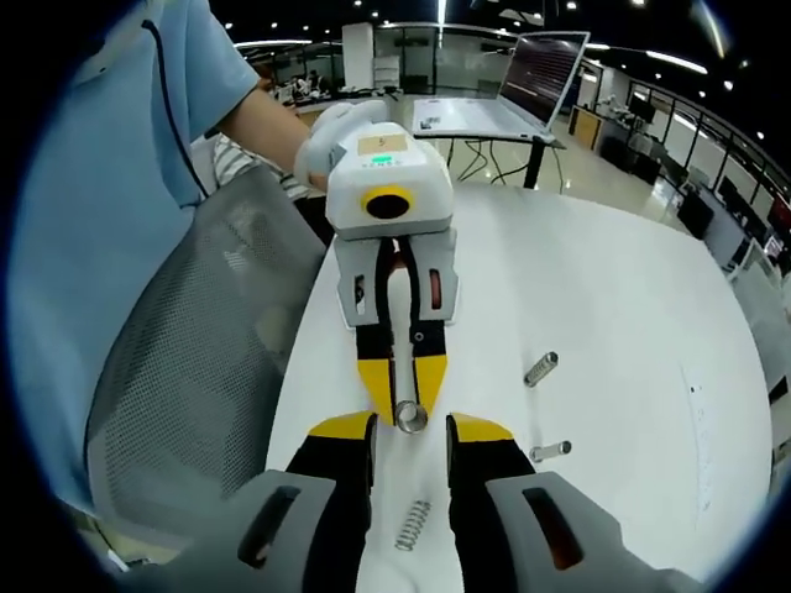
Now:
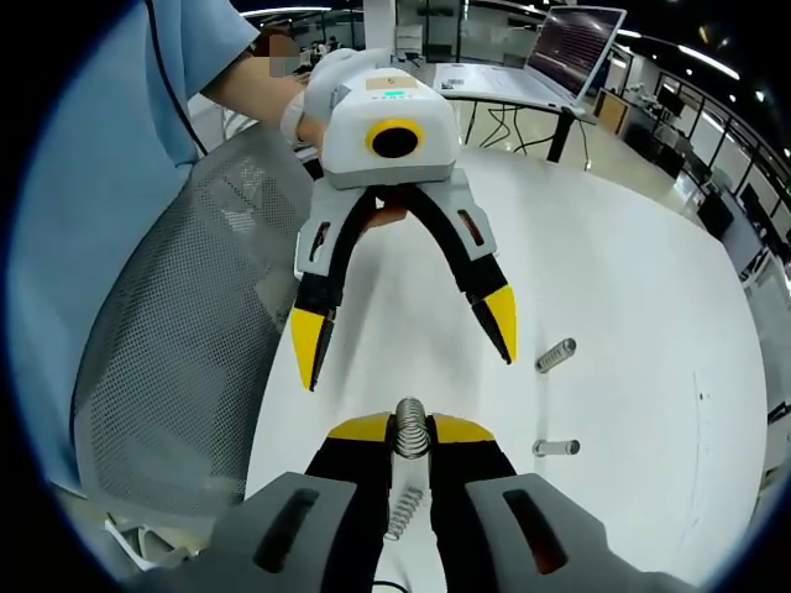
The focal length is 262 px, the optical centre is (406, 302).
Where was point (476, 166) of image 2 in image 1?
[457, 204]
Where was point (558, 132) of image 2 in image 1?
[531, 161]
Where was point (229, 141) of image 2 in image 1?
[227, 183]
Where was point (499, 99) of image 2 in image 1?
[474, 134]
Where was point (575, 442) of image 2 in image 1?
[566, 443]
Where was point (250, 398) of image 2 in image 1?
[257, 430]
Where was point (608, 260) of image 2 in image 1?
[586, 276]
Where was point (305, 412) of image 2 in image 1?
hidden
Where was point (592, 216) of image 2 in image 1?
[568, 237]
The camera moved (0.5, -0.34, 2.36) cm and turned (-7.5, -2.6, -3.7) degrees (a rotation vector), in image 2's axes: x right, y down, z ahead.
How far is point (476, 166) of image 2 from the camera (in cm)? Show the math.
Same point in image 1: (457, 204)
Lens distortion: too large to triangulate
Estimated depth: about 40.7 cm
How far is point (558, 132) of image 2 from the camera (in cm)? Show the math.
Same point in image 1: (531, 161)
Lens distortion: too large to triangulate
Estimated depth: about 46.9 cm
